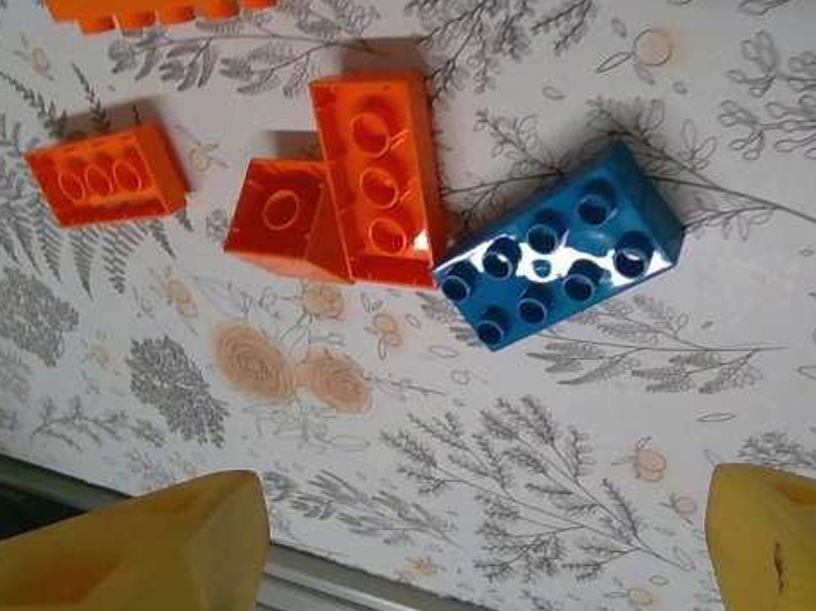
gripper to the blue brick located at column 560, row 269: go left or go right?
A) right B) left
A
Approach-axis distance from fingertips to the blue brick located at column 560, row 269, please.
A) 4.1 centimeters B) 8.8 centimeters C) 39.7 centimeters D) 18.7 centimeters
B
